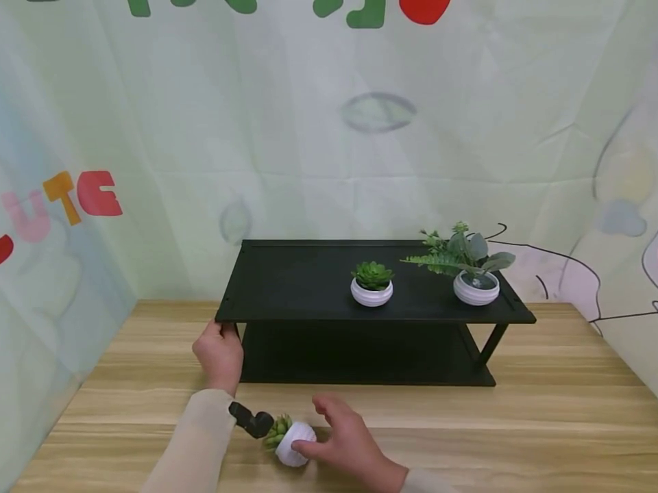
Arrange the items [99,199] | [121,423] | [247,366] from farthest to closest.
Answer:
[247,366] > [99,199] > [121,423]

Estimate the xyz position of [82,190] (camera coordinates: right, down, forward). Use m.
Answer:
(-0.432, -0.108, 0.564)

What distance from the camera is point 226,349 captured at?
1.518ft

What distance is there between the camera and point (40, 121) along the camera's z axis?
48.3cm

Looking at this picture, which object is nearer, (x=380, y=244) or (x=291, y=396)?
(x=291, y=396)

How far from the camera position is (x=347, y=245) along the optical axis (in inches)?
25.02

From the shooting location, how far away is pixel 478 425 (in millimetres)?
539

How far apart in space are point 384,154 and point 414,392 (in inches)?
18.22

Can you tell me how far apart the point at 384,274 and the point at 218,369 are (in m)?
0.275

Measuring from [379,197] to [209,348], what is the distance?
1.295 feet

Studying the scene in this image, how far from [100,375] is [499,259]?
0.696m

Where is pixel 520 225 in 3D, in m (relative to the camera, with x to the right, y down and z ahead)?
(0.365, -0.044, 0.662)

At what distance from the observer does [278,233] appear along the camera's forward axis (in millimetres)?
647

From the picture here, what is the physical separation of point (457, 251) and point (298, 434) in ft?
1.216

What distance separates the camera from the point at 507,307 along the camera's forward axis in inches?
20.56

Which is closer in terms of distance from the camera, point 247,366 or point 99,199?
point 99,199

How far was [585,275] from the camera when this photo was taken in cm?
72.4

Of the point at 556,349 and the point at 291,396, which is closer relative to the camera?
the point at 291,396

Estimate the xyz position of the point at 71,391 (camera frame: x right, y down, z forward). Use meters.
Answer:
(-0.439, 0.274, 0.545)

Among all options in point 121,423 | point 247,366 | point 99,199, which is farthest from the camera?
point 247,366

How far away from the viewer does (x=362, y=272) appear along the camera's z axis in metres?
0.501

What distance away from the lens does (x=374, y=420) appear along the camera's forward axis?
1.751 feet

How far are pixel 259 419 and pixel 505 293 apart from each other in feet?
1.371
